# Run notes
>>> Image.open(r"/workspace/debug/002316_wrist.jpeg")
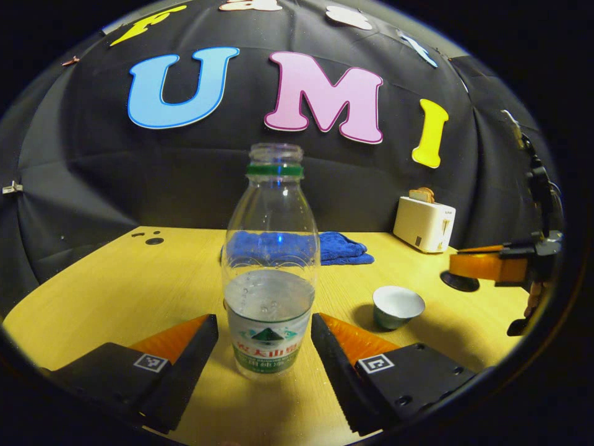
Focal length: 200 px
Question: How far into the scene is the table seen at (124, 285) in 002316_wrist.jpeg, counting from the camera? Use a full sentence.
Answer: The camera depth at the table seen at (124, 285) in 002316_wrist.jpeg is 220 millimetres.

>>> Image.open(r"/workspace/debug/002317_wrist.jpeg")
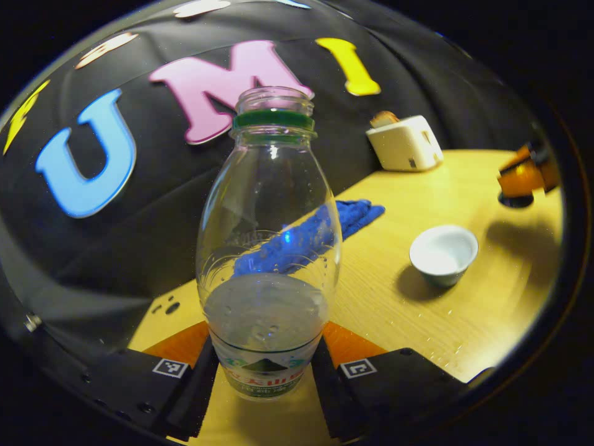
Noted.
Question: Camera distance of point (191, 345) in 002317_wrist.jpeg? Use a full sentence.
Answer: The distance between the lens and point (191, 345) in 002317_wrist.jpeg is 78 millimetres.

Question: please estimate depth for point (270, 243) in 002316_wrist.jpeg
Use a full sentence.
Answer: The camera's distance to point (270, 243) in 002316_wrist.jpeg comes out to 94 millimetres.

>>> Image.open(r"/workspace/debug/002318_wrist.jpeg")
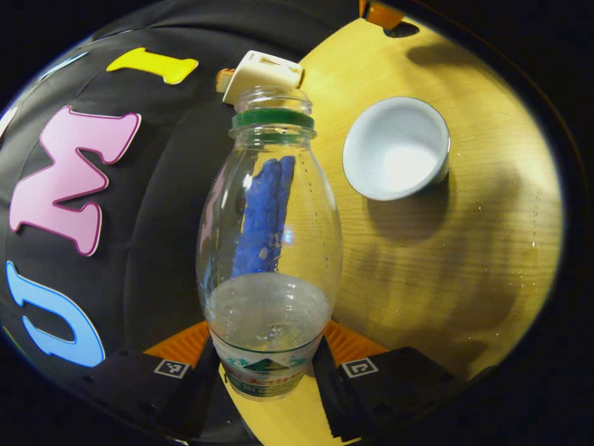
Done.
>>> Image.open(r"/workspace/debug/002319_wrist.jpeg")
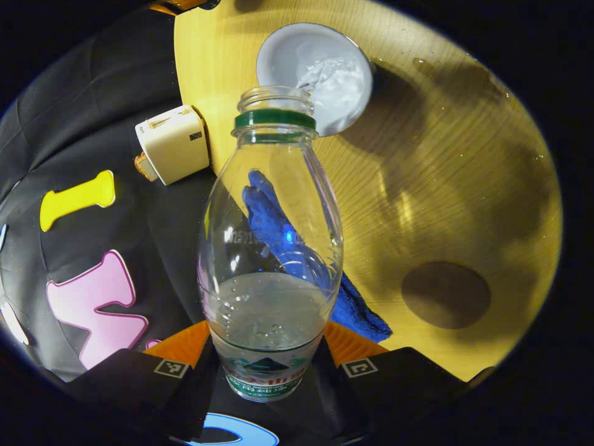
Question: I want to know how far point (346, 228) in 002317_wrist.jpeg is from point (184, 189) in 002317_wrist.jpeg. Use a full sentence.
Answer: The straight-line distance between point (346, 228) in 002317_wrist.jpeg and point (184, 189) in 002317_wrist.jpeg is 353 millimetres.

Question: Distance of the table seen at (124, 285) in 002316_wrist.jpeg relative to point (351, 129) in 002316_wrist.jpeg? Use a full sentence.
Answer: From point (351, 129) in 002316_wrist.jpeg to the table seen at (124, 285) in 002316_wrist.jpeg it is 663 millimetres.

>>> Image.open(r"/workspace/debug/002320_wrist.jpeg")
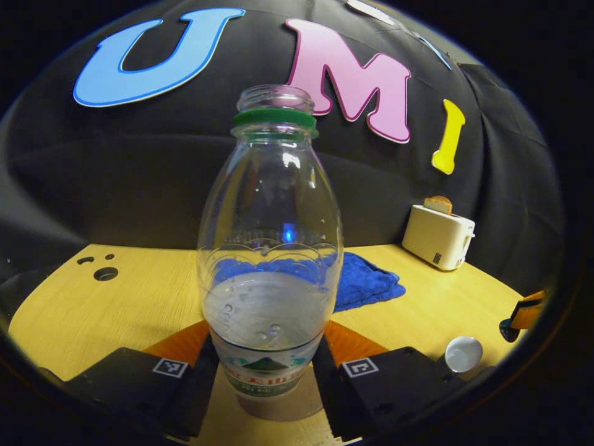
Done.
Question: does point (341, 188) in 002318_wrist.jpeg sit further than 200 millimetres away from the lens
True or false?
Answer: true

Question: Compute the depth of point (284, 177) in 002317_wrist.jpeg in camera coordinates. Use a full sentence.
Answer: Measured from the camera, point (284, 177) in 002317_wrist.jpeg is 72 millimetres away.

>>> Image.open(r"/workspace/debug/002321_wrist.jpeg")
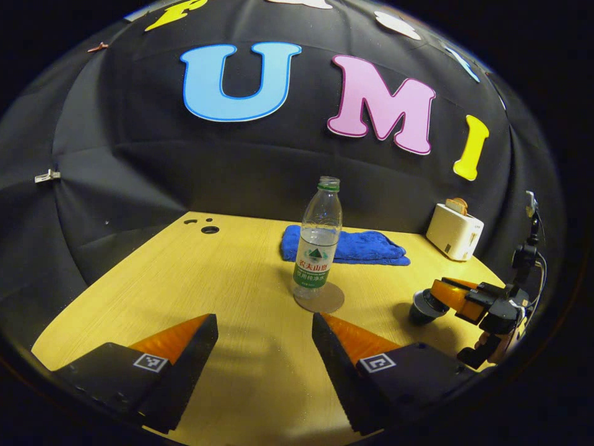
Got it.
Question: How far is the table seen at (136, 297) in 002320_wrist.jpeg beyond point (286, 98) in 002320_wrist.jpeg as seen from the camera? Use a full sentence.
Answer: The additional distance from the camera to the table seen at (136, 297) in 002320_wrist.jpeg, beyond point (286, 98) in 002320_wrist.jpeg, is 146 millimetres.

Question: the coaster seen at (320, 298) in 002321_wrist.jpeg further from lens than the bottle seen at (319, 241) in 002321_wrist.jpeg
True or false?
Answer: true

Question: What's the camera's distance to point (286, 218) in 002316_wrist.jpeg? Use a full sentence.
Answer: Measured from the camera, point (286, 218) in 002316_wrist.jpeg is 94 millimetres away.

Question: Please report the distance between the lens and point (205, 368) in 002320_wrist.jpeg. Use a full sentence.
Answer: The estimated depth of point (205, 368) in 002320_wrist.jpeg from the camera is 60 millimetres.

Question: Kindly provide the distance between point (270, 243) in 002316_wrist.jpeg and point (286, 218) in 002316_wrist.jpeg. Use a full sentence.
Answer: As the crow flies, point (270, 243) in 002316_wrist.jpeg to point (286, 218) in 002316_wrist.jpeg is 16 millimetres.

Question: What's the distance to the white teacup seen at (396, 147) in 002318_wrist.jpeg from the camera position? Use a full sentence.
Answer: The range from the camera to the white teacup seen at (396, 147) in 002318_wrist.jpeg is 173 millimetres.

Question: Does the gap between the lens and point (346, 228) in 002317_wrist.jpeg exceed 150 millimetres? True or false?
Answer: true

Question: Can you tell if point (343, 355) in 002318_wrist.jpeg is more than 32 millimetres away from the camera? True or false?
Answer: true

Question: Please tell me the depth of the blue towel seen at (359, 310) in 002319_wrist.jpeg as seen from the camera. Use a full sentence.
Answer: Along the camera's viewing axis, the blue towel seen at (359, 310) in 002319_wrist.jpeg is 272 millimetres out.

